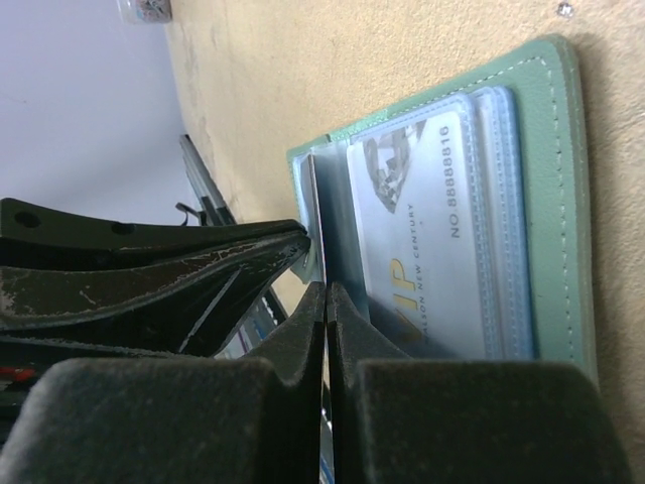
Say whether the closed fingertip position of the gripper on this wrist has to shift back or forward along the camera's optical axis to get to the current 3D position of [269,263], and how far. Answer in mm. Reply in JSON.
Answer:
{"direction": "forward", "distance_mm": 37}

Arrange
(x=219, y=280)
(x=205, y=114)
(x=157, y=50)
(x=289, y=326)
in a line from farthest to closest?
(x=157, y=50) → (x=205, y=114) → (x=219, y=280) → (x=289, y=326)

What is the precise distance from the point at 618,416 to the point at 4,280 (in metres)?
0.168

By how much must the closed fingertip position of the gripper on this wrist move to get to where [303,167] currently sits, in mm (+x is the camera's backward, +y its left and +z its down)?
(-27, 10, -51)

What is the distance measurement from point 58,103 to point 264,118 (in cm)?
51.9

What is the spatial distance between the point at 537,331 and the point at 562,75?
1.90 inches

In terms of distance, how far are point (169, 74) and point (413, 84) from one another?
0.630m

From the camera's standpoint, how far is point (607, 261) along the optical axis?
7.1 cm

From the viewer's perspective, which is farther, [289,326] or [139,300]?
[139,300]

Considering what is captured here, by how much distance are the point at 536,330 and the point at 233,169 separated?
12.75 inches

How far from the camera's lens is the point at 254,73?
0.234 m

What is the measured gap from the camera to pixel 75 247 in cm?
14.8

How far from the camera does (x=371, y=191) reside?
11.8cm

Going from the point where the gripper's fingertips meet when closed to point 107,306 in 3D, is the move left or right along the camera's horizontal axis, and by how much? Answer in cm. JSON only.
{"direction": "left", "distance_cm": 7.8}

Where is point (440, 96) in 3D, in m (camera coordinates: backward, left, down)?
(-0.096, -0.027, -0.037)

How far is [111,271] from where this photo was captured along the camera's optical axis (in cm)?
14.9

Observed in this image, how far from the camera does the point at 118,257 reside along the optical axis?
0.157m

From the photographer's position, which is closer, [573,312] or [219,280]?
[573,312]

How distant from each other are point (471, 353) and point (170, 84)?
67.5 centimetres

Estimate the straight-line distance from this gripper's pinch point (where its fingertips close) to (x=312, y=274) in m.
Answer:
0.047

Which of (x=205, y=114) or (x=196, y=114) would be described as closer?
(x=205, y=114)

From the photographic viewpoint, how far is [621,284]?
70 millimetres

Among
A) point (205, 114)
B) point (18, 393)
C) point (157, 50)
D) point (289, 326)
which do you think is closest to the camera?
point (289, 326)

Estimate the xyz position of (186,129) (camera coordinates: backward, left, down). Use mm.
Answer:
(-631, 228, -189)

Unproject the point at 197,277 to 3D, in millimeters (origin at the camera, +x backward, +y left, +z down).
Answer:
(-163, 55, 13)

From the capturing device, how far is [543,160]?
0.232ft

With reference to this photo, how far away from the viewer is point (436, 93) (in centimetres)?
9.8
